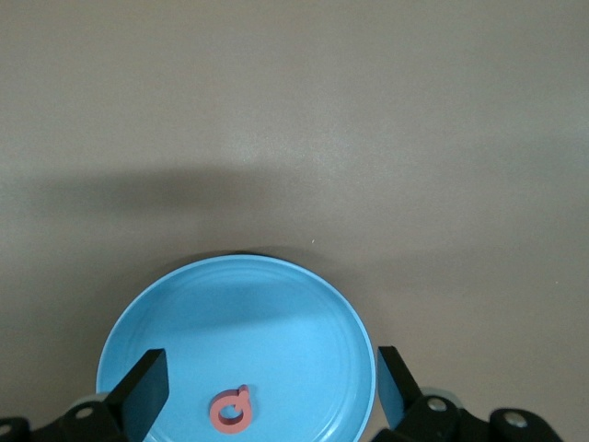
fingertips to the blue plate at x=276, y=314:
4.1 in
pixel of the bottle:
no bottle in this image
